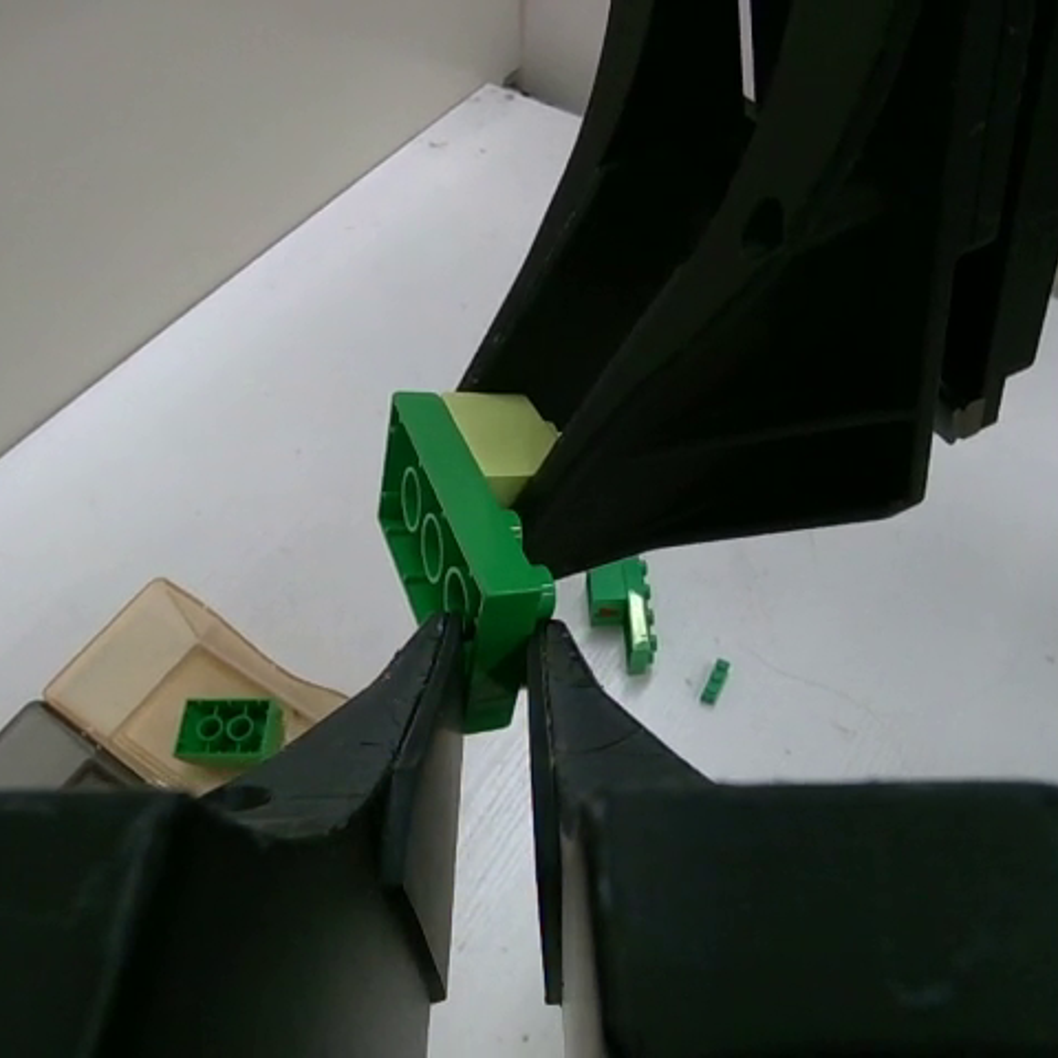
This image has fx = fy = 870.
Which of the pale yellow lego at (x=510, y=439) or the green lego at (x=225, y=732) leaves more empty space between itself and the top of the image?
Answer: the green lego
An arrow in the image starts at the green lego at (x=225, y=732) and ends at the pale yellow lego at (x=510, y=439). Ignoring vertical movement, which way does it point, right or left?
Answer: right
Which way should I push the green lego at (x=225, y=732) to get it closer to the pale yellow lego at (x=510, y=439): right or left, from the camera's view?
Answer: right
